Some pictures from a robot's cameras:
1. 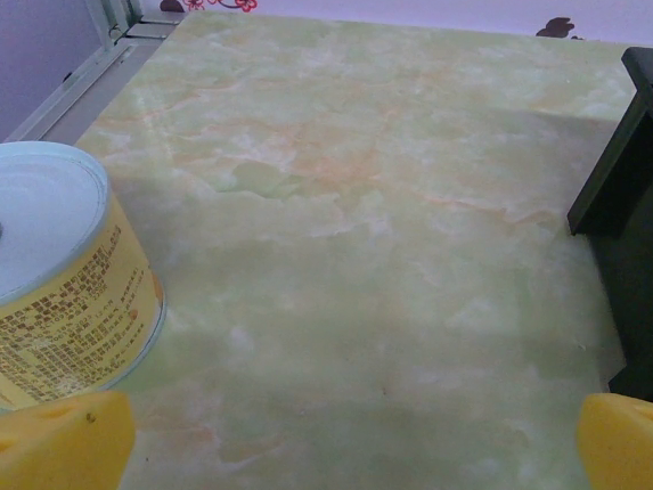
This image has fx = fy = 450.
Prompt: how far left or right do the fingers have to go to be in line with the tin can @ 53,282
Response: Left by 86 millimeters.

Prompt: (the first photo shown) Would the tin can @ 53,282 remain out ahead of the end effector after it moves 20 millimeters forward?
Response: Yes.

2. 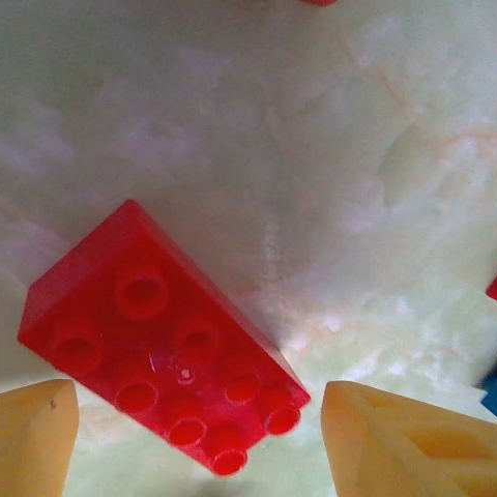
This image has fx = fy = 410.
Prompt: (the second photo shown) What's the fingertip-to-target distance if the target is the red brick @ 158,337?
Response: 20 millimeters.

